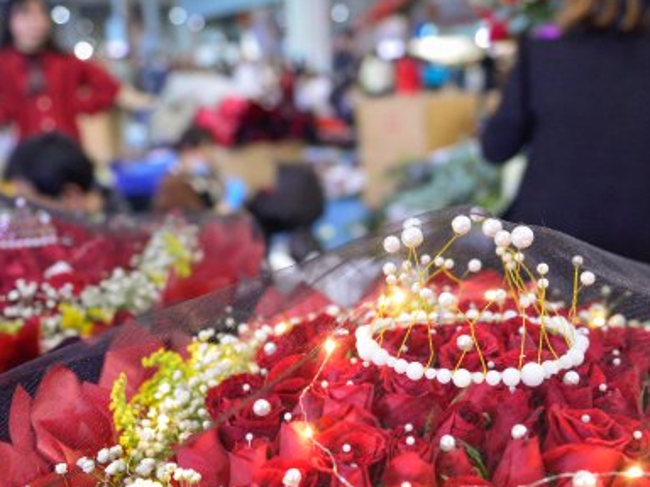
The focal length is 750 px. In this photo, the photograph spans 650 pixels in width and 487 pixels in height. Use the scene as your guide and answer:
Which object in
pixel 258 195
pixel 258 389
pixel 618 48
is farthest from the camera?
pixel 258 195

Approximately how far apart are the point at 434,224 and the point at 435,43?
9879mm

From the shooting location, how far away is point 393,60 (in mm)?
7396

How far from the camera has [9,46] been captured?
11.6 feet

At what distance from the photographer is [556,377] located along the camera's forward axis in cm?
74

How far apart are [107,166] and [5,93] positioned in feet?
2.82

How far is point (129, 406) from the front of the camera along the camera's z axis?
814 mm

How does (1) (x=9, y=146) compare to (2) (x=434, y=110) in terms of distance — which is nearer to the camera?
(1) (x=9, y=146)

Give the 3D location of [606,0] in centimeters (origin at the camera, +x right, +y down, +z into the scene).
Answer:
(66, -57, 178)

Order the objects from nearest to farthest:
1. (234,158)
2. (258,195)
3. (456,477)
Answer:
(456,477), (258,195), (234,158)

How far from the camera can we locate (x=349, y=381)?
0.75 metres

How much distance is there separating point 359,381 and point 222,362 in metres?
0.19

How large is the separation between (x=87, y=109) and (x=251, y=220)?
239 cm

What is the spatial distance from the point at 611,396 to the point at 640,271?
0.28 metres

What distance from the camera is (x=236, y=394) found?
79 centimetres

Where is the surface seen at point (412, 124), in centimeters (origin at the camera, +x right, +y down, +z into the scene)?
(55, -75, 476)

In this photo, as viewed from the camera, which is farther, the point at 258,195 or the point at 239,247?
the point at 258,195

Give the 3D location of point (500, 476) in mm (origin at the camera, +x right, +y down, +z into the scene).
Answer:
(150, 199, 628)

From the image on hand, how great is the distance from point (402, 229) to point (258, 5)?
37.0 feet

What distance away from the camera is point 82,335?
118 cm

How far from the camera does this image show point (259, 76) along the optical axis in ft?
29.4

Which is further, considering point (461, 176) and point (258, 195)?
point (461, 176)

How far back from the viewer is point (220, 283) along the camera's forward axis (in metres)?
1.31
